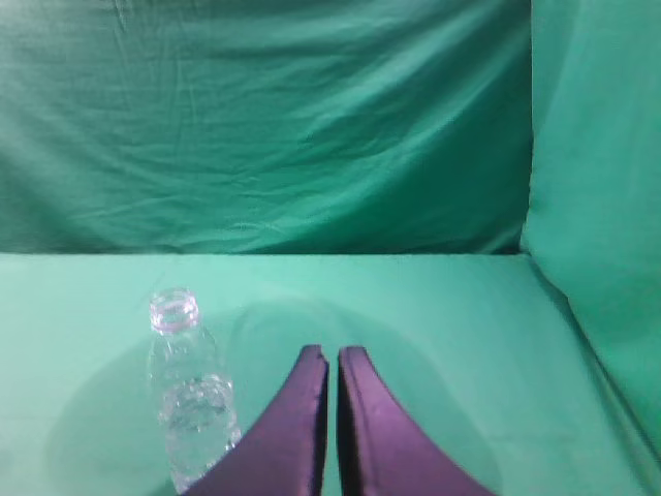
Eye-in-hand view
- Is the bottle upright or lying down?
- The bottle is standing upright.
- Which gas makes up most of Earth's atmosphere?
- Nitrogen
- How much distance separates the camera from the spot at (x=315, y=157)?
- 74.9cm.
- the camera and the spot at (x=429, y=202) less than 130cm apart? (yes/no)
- Yes.
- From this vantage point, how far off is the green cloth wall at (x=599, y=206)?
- 48.3cm.
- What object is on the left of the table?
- A clear plastic bottle
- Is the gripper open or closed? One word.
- Closed
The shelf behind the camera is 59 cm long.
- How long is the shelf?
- 59 cm
